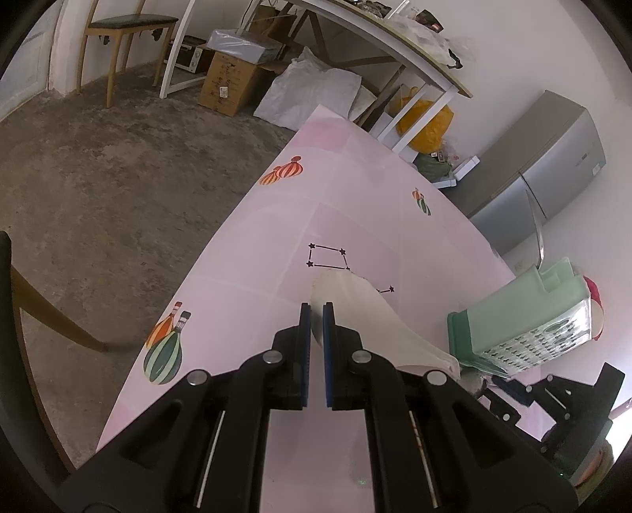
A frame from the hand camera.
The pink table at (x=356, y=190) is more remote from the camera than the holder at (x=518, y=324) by 3.9 inches.
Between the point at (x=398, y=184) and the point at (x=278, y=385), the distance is 11.8 inches.
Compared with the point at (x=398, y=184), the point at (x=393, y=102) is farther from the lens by 40.7 inches.
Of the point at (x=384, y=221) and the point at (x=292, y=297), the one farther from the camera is the point at (x=384, y=221).
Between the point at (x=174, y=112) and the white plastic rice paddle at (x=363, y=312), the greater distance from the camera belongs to the point at (x=174, y=112).
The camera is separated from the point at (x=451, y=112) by 51.2 inches.
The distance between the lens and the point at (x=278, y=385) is 2.7 inches.
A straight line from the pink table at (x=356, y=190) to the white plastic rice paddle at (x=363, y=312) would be 5.4 inches long.
